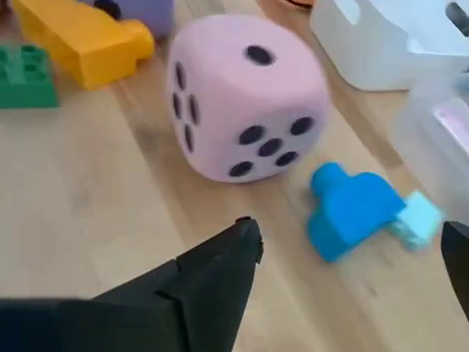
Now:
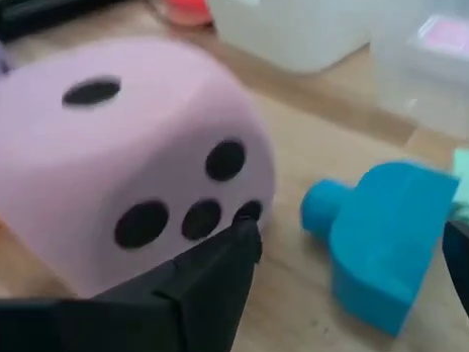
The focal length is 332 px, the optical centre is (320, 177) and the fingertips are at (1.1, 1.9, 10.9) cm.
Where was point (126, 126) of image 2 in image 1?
[272, 87]
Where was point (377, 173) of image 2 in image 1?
[367, 177]
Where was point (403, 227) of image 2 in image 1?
[364, 212]
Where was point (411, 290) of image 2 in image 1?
[354, 242]
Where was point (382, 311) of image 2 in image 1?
[331, 244]
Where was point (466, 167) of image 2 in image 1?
[415, 202]
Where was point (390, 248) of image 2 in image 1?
[352, 218]
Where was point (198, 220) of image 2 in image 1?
[269, 146]
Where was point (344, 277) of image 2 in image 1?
[320, 220]
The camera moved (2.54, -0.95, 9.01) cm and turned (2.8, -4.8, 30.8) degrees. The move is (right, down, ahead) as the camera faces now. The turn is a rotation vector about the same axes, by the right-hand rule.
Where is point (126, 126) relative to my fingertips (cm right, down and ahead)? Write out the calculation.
In image 1: (272, 87)
Lens distortion: small
Without the rotation = (272, 87) rotated by (-2.8, 4.8, -30.8) degrees = (265, 134)
Parallax in x = 265 - 126 = 139 px
Pixels from centre = 265 - 320 = -55 px
Depth = (focal length × move right - pixels from centre × move ahead) / parallax = (332 × 2.54 - (-55) × 9.01) / 139 = (843.28 - (-495.55)) / 139 = 1338.83 / 139 = 9.6 cm
Right of the camera = (x - centre x) × depth / focal length = (126 - 320) × 9.6 / 332 = -5.6 cm
Down from the camera = (y - centre y) × depth / focal length = (126 - 177) × 9.6 / 332 = -1.5 cm
Offset = (right, down, depth) - fingertips = (-5.6, -1.5, 9.6) - (1.1, 1.9, 10.9) = (-6.7, -3.4, -1.3) cm
Is that point where the fingertips would close? no
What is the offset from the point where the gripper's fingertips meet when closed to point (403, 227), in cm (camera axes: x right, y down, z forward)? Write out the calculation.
In image 1: (364, 212)
Lens distortion: small
Without the rotation = (364, 212) rotated by (-2.8, 4.8, -30.8) degrees = (408, 193)
Parallax in y = 193 - 227 = -34 px
Pixels from centre = 193 - 177 = 16 px
Depth = (focal length × move down - pixels from centre × move ahead) / parallax = (332 × (-0.95) - 16 × 9.01) / (-34) = (-315.4 - 144.16) / (-34) = -459.56 / (-34) = 13.5 cm
Right of the camera = (x - centre x) × depth / focal length = (403 - 320) × 13.5 / 332 = 3.4 cm
Down from the camera = (y - centre y) × depth / focal length = (227 - 177) × 13.5 / 332 = 2.0 cm
Offset = (right, down, depth) - fingertips = (3.4, 2.0, 13.5) - (1.1, 1.9, 10.9) = (2.3, 0.1, 2.6) cm
Is that point where the fingertips would close? no
